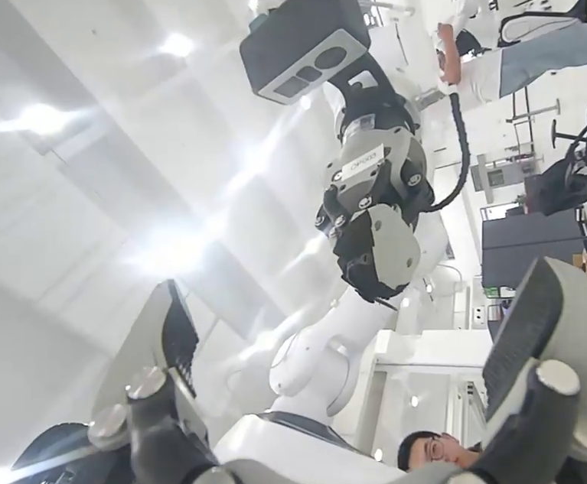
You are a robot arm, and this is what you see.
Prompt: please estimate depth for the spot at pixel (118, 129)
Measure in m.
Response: I'd say 4.58 meters.

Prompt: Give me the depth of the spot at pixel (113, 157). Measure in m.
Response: The depth is 4.53 meters.

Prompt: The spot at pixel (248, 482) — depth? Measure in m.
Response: I'd say 0.06 meters.

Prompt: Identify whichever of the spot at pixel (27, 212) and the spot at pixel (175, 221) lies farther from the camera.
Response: That would be the spot at pixel (175, 221).

